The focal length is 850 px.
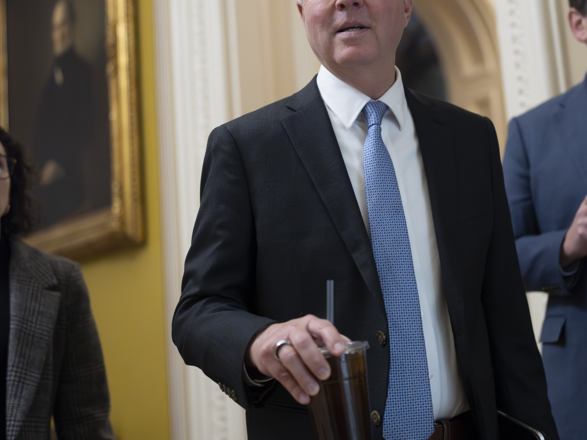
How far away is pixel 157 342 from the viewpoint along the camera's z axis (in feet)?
15.7

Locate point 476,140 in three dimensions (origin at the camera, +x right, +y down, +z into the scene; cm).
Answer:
(39, -17, 178)

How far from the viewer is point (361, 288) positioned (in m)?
1.53

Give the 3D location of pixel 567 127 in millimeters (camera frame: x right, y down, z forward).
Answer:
(774, -261, 2358)

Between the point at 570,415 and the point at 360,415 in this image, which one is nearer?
the point at 360,415

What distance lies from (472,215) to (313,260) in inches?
13.7

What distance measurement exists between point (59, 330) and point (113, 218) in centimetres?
226

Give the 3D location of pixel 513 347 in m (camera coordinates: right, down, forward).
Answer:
(0.44, 0.26, 1.69)

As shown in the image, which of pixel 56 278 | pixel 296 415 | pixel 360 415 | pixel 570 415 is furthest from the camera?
pixel 56 278

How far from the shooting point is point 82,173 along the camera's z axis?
17.4ft

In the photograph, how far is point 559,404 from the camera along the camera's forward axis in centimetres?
219

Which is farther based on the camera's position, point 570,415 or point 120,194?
point 120,194

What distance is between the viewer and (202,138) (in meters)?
4.55

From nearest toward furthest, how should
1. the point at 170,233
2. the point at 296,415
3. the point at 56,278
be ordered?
the point at 296,415, the point at 56,278, the point at 170,233

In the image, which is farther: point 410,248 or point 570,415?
point 570,415

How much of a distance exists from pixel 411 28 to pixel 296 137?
5.89 meters

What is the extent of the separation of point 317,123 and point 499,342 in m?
0.57

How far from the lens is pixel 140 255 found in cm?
490

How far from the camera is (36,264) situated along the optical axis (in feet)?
8.82

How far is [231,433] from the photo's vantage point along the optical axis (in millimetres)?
4320

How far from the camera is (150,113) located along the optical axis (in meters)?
4.90

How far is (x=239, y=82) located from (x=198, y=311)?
3133 millimetres

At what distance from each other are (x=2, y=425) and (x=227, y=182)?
1303 mm
